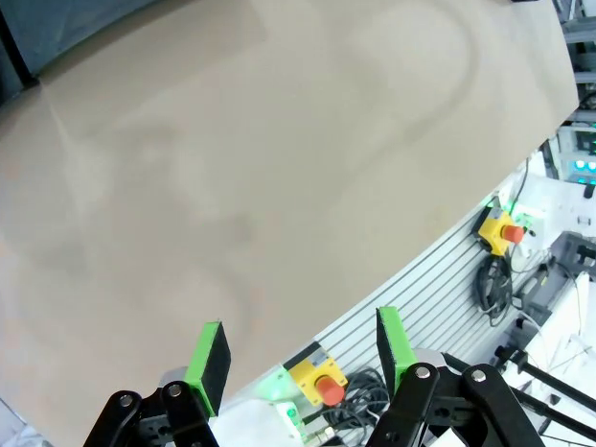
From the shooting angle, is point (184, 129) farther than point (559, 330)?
No

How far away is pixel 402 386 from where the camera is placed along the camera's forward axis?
88 millimetres

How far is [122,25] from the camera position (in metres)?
0.264

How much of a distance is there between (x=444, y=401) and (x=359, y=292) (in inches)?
13.63

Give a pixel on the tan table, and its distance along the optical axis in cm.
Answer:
[229, 140], 33.0 cm

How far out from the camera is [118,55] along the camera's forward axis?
0.270 metres

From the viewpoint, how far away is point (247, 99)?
1.081 feet

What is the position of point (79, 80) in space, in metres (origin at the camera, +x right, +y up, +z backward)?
(-0.202, 0.134, -0.259)

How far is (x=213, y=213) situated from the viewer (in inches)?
13.29

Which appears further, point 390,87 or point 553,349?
point 553,349

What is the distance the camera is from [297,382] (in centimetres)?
52.9

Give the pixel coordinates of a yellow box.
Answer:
[320, 382]

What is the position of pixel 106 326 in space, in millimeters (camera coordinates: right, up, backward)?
(-196, -105, -309)

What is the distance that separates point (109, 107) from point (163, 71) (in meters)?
0.061

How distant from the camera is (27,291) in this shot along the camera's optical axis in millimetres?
269

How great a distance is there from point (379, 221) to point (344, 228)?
5.2cm

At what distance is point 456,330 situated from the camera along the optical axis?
0.735m

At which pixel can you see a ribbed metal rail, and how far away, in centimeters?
[440,284], 67.5 centimeters

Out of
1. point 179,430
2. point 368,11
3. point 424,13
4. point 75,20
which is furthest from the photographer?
point 424,13

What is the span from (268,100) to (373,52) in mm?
148
